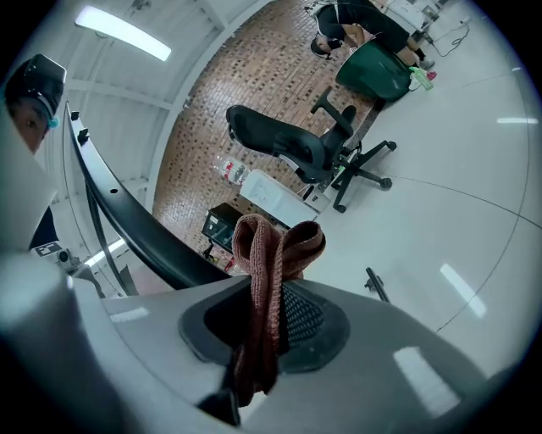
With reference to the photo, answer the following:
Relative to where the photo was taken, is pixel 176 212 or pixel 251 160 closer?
pixel 251 160

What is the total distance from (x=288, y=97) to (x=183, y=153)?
1.57 meters

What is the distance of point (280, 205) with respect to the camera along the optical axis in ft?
3.99

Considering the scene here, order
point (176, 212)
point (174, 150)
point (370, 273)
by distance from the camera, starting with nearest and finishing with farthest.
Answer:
point (370, 273)
point (174, 150)
point (176, 212)

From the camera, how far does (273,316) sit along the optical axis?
0.08m

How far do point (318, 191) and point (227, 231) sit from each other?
102.7 cm

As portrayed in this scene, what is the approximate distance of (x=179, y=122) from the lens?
140.8 cm

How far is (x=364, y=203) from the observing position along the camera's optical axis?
661mm

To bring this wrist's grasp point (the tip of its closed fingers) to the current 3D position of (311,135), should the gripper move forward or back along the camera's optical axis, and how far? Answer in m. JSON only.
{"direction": "forward", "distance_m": 0.463}

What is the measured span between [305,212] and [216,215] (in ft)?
3.06

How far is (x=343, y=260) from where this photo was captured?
0.59 metres

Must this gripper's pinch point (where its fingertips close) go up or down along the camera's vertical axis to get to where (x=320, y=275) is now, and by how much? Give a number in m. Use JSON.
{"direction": "down", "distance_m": 0.310}

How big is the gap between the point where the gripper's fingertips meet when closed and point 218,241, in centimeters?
149.8

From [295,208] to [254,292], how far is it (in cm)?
115.2

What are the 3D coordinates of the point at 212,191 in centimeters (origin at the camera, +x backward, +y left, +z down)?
(-167.7, 75.4, -31.5)

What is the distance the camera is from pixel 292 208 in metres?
1.20

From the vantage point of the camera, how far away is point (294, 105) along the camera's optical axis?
1.15m

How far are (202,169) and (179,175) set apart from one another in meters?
0.46

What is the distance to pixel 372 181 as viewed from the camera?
2.199 feet

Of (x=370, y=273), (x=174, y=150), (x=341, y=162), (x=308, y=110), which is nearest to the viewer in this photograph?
(x=370, y=273)

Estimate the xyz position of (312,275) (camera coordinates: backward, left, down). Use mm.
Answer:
(-762, -288, 397)

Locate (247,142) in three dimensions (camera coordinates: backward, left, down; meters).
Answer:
(-0.878, 0.149, -0.530)

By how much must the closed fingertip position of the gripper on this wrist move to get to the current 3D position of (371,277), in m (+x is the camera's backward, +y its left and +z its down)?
(-0.216, -0.342, 0.153)

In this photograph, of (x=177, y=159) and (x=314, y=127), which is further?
(x=177, y=159)

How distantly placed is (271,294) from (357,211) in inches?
32.06

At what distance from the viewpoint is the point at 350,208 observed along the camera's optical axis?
0.77 m

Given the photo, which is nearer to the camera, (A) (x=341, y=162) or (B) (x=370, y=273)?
(B) (x=370, y=273)
